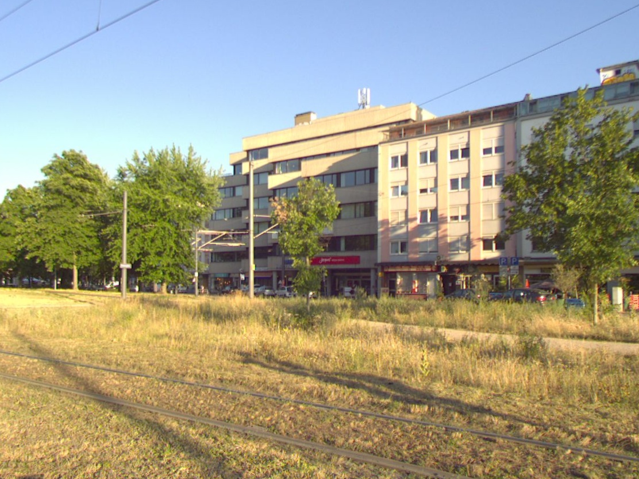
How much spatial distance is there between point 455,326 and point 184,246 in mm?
44838

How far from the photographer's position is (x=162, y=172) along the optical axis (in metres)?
58.6

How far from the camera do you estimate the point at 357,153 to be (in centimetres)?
7732

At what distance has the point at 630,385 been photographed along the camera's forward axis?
918 cm

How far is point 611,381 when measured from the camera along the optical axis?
30.7 ft

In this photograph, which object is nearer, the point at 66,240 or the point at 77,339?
the point at 77,339

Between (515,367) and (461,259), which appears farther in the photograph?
(461,259)

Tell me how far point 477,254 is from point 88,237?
41714 millimetres

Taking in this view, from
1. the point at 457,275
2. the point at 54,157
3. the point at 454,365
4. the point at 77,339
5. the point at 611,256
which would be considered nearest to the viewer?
the point at 454,365

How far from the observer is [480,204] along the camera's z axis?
5591cm

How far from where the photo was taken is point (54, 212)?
6326 centimetres

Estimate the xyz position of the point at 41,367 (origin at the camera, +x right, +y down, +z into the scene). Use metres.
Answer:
(-5.08, 2.28, 9.96)

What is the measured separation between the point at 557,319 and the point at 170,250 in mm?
48530

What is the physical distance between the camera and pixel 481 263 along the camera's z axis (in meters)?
53.9

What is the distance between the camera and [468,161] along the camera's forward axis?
56.9 meters

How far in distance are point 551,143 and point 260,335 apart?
31.7 meters

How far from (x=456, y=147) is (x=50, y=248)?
45.0 metres

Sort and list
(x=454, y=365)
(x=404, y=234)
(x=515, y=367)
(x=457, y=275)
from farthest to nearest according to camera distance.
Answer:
(x=404, y=234) > (x=457, y=275) > (x=454, y=365) > (x=515, y=367)

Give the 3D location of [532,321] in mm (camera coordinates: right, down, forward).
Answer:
(6895, 2615, 19335)

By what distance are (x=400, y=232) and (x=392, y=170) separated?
6.55m

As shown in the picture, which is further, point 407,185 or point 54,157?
point 54,157

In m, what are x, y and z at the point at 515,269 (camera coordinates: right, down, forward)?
(14.51, 2.17, 44.17)

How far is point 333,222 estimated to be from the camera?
17.9m
